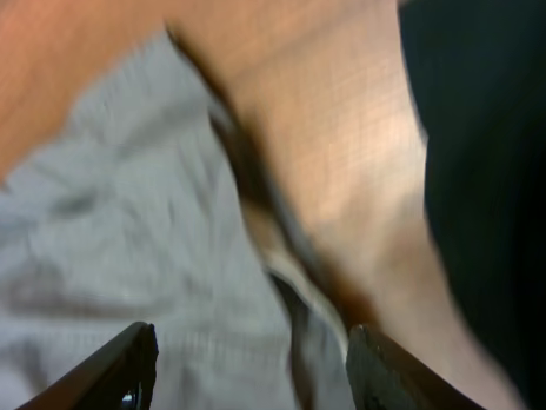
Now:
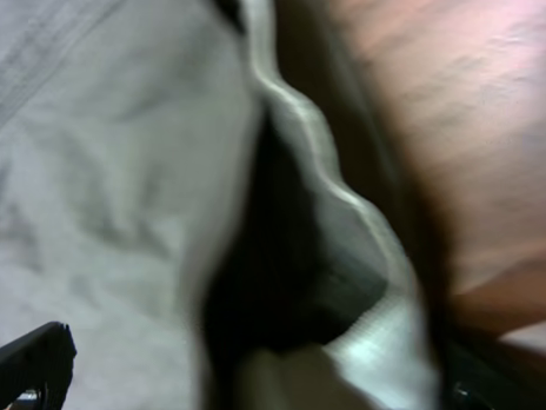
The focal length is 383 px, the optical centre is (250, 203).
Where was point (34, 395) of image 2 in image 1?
on the gripper
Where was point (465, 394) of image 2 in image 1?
on the gripper
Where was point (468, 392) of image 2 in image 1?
on the gripper
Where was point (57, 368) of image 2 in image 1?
on the gripper
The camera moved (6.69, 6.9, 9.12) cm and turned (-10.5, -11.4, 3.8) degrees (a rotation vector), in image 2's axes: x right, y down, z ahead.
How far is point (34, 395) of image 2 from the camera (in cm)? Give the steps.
In image 1: it moves with the camera, so can't triangulate
Depth ≈ 8.1 cm
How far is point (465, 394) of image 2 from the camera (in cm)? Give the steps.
In image 1: it moves with the camera, so can't triangulate
Depth ≈ 8.1 cm
